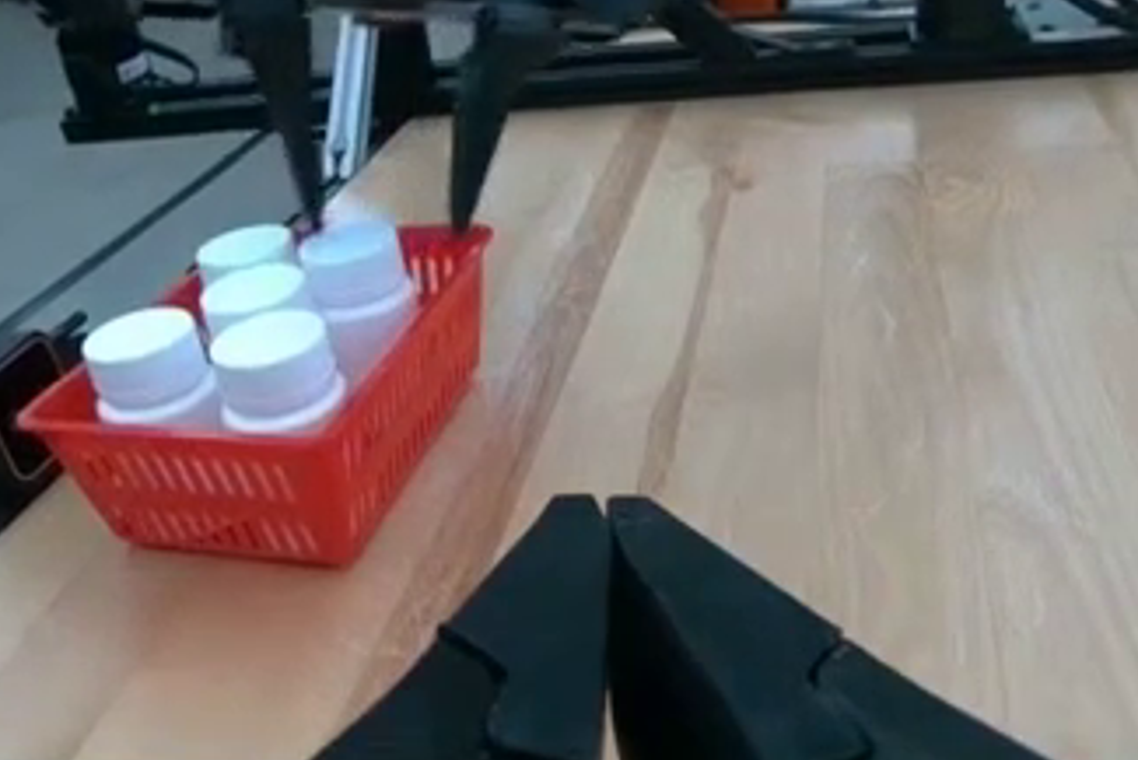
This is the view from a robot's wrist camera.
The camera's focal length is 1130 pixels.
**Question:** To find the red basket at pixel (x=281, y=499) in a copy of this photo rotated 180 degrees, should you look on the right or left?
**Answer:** right

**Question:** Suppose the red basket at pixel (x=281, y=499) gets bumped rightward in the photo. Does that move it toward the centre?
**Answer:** yes

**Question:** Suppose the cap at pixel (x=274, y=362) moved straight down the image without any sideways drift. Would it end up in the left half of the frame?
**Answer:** yes

